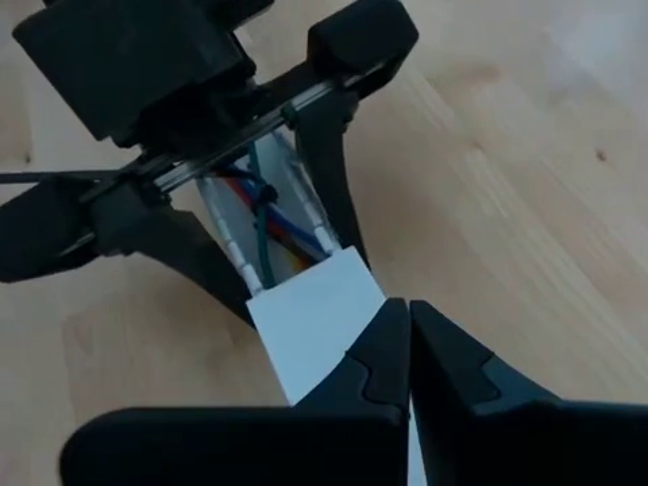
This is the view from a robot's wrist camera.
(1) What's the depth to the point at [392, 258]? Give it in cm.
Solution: approximately 24.0 centimetres
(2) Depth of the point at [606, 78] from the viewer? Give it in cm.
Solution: approximately 26.3 centimetres
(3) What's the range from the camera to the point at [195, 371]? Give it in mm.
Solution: approximately 235 millimetres
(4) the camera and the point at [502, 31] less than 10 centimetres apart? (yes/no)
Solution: no
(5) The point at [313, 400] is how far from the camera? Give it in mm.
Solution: approximately 60 millimetres
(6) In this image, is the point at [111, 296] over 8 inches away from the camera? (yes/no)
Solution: yes
